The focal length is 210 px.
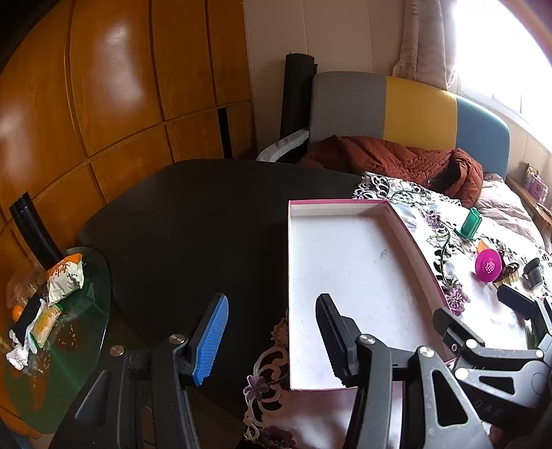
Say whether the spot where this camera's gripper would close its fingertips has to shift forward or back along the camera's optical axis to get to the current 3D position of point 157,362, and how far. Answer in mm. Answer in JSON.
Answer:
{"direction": "back", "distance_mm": 71}

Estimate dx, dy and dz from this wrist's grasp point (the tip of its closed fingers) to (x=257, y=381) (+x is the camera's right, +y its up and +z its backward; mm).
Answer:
(-13, -101, -44)

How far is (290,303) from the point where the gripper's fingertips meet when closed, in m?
0.095

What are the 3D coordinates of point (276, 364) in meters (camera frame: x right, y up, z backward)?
(0.005, -0.123, -0.188)

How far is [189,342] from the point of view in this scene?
7.5 cm

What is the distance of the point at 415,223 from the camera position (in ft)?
1.095

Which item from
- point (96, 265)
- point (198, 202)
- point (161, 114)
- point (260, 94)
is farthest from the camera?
point (260, 94)

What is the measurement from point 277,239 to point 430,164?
2.287 ft

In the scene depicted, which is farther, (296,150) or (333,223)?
(296,150)

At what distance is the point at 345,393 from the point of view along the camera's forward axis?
0.506 feet

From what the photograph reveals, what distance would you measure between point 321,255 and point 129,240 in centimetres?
38.7

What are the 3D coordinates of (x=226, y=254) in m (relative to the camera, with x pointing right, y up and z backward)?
(-0.069, -0.020, -0.325)

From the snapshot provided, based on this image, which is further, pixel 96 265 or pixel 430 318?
pixel 96 265

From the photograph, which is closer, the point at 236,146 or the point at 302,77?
the point at 302,77

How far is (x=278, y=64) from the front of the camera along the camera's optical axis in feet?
3.354

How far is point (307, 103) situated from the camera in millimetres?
965

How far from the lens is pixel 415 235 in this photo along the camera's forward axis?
1.024 feet

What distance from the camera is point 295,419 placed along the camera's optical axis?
0.143 metres

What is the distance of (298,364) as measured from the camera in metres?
0.185

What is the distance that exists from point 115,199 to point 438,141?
4.374 ft

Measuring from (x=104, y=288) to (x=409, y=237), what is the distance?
0.518m

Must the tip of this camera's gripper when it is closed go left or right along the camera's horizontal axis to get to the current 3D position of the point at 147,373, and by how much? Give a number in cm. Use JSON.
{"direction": "left", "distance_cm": 4.8}

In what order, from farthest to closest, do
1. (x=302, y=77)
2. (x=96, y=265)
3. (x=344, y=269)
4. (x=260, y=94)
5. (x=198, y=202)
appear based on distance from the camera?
(x=260, y=94)
(x=302, y=77)
(x=198, y=202)
(x=96, y=265)
(x=344, y=269)

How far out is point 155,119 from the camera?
0.695 metres

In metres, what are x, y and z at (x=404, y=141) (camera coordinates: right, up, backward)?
(0.615, 0.459, -0.757)

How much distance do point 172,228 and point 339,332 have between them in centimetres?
39.7

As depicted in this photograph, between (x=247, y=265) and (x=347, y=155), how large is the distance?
0.638 m
